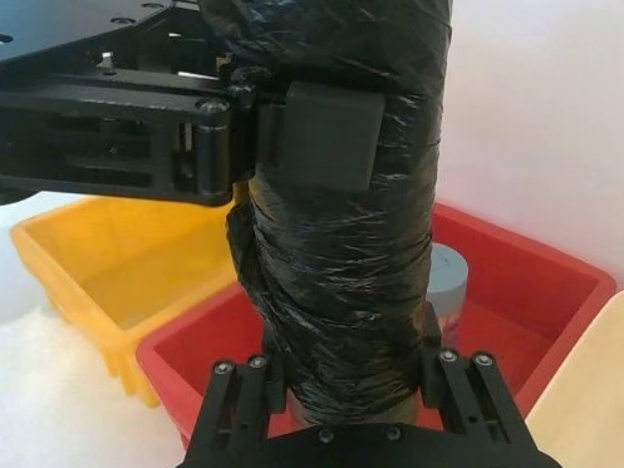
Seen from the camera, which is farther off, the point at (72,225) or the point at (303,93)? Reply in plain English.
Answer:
That would be the point at (72,225).
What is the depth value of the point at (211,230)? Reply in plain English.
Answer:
It's 0.45m away.
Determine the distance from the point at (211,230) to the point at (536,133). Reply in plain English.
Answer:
~0.28m
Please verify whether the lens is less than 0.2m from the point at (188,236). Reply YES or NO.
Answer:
NO
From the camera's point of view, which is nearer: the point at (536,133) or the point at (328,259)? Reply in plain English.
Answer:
Going with the point at (328,259).
